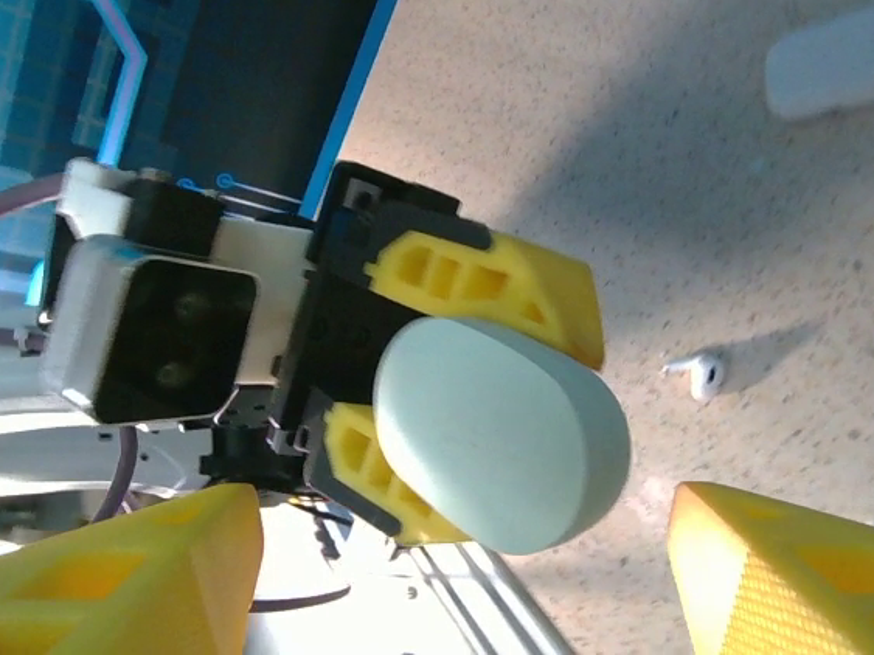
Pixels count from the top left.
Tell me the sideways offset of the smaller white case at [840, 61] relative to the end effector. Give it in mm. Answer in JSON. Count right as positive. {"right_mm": 172}
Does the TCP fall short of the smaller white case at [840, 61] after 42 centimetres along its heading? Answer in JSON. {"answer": false}
